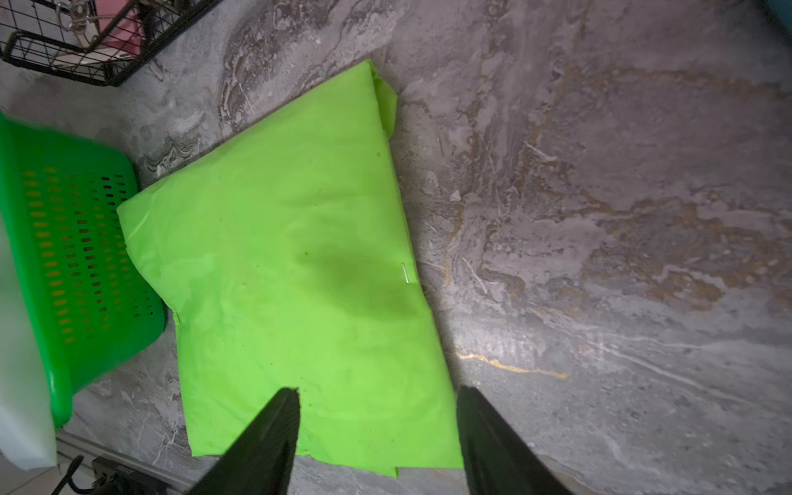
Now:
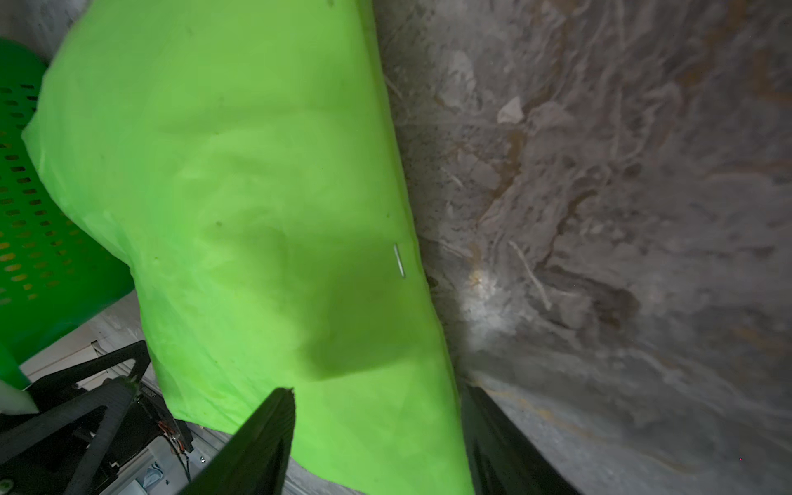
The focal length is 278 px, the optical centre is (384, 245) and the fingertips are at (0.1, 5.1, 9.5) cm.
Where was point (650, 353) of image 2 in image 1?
[535, 308]
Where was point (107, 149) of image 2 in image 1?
[230, 213]
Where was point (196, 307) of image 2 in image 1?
[266, 318]
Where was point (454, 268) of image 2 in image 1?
[435, 277]
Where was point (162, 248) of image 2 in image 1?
[251, 276]
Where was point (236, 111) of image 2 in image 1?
[327, 194]
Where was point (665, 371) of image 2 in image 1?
[543, 317]
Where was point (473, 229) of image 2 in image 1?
[443, 254]
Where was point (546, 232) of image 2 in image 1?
[478, 251]
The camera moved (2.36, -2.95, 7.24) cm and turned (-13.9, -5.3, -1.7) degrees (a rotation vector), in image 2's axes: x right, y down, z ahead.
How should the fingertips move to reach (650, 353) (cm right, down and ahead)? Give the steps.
Match in image 1: (535, 308)
Lens distortion: small
With the camera's turn undone = (535, 308) rotated by (13.9, 5.3, 1.7) degrees = (564, 246)
Disparity in y = 246 − 353 = -107 px
Pixels from centre = 246 − 245 = 1 px
Depth = (focal length × move down − pixels from centre × move ahead) / disparity = (278 × (-2.95) − 1 × 7.24) / (-107) = (-820.1 − 7.24) / (-107) = -827.34 / (-107) = 7.7 cm
Right of the camera ≈ 7.5 cm
Down from the camera ≈ 2.8 cm
Offset = (right, down, depth) − fingertips = (7.5, 2.8, 7.7) − (0.1, 5.1, 9.5) = (7.4, -2.3, -1.8) cm
Is that point where the fingertips would close? no
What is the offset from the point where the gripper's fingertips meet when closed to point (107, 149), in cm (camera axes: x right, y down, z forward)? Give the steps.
Match in image 1: (230, 213)
Lens distortion: small
With the camera's turn undone = (230, 213) rotated by (13.9, 5.3, 1.7) degrees = (256, 140)
Disparity in x = 256 − 107 = 149 px
Pixels from centre = 256 − 384 = -128 px
Depth = (focal length × move right − pixels from centre × move ahead) / disparity = (278 × 2.36 − (-128) × 7.24) / 149 = (656.08 − (-926.72)) / 149 = 1582.8 / 149 = 10.6 cm
Right of the camera ≈ -10.6 cm
Down from the camera ≈ -3.4 cm
Offset = (right, down, depth) − fingertips = (-10.6, -3.4, 10.6) − (0.1, 5.1, 9.5) = (-10.7, -8.5, 1.1) cm
Is that point where the fingertips would close? no
